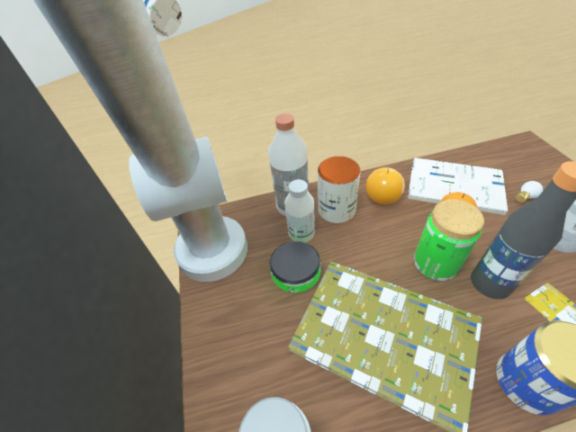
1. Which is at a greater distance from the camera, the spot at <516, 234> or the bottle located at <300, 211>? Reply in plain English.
Comparing the bottle located at <300, 211> and the spot at <516, 234>, the more distant object is the bottle located at <300, 211>.
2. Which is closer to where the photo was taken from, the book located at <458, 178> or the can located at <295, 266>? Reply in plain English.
Depth-wise, of the book located at <458, 178> and the can located at <295, 266>, the nearer is the can.
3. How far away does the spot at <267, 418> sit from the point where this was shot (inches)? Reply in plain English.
The camera is separated from the spot at <267, 418> by 11.0 in.
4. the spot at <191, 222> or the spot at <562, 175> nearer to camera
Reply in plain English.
Of the spot at <562, 175> and the spot at <191, 222>, the one nearer the lens is the spot at <562, 175>.
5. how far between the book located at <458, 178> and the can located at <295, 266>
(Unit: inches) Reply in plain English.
The distance separating the book located at <458, 178> and the can located at <295, 266> is roughly 15.6 in.
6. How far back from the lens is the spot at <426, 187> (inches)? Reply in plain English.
From the lens, the spot at <426, 187> is about 25.2 in away.
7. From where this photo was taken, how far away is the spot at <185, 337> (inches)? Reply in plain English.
From the viewpoint of this photo, the spot at <185, 337> is 19.1 in away.
